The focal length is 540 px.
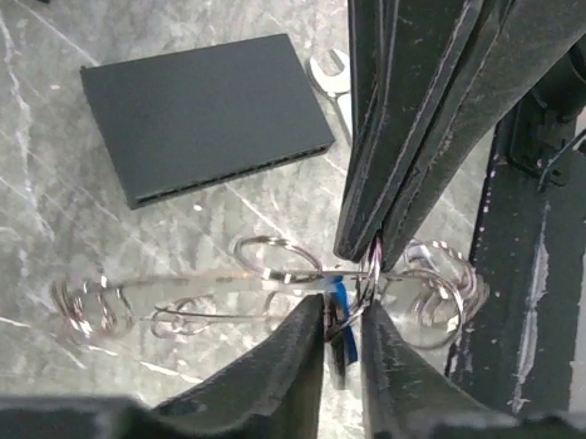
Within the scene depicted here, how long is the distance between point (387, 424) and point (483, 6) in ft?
0.22

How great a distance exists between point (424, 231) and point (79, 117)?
27.9 centimetres

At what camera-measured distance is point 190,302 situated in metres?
0.39

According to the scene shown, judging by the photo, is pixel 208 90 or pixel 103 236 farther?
pixel 208 90

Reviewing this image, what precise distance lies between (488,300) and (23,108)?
0.38 metres

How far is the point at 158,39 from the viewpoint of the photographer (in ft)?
1.47

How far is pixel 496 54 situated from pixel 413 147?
0.02 meters

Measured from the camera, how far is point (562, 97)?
49.2cm

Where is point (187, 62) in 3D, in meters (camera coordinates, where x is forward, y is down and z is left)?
(0.422, -0.117, 0.076)

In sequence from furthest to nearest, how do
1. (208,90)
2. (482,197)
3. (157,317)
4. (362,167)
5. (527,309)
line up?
(482,197)
(527,309)
(208,90)
(157,317)
(362,167)

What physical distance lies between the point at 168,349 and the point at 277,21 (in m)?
0.29

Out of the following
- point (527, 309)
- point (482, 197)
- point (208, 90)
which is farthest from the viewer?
point (482, 197)

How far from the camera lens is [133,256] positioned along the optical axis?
390 millimetres

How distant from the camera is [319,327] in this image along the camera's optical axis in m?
0.13

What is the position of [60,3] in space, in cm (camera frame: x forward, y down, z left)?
(43.8, -16.2, 17.2)

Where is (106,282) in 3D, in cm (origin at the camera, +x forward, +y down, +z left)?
(37.9, 4.3, 12.3)

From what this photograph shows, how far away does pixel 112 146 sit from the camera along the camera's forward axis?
1.273 ft

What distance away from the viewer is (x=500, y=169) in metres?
0.49

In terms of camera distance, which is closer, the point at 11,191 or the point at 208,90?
the point at 11,191

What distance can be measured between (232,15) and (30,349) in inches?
11.83

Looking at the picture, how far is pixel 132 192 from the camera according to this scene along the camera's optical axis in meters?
0.38

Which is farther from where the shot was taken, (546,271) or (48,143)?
(546,271)

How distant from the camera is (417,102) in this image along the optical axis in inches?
3.92
